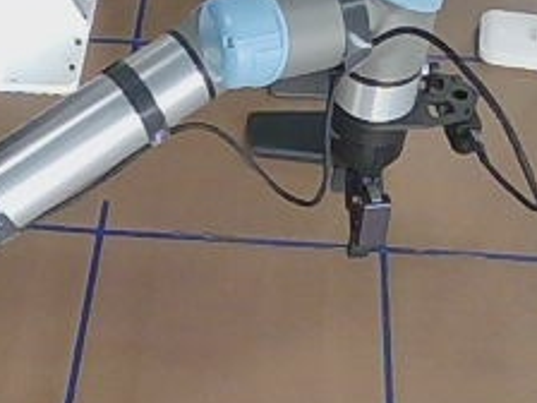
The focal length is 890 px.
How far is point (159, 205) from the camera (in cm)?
127.8
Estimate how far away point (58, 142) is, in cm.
77.0
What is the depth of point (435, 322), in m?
1.17
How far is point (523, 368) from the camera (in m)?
1.13
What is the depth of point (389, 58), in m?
0.72
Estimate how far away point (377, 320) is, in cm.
116.8
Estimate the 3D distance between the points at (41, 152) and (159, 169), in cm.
55.9
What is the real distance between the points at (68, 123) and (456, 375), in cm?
61.8
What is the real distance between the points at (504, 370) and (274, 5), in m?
0.65
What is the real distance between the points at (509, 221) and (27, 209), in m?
0.76
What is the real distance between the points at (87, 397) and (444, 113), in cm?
56.5
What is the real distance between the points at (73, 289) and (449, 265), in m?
0.52
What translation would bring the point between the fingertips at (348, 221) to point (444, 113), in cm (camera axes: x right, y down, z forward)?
6.8, -9.2, -13.0
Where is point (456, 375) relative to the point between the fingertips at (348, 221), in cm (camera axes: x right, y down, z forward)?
16.5, 18.6, 18.8
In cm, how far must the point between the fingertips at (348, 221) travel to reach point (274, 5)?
32.4
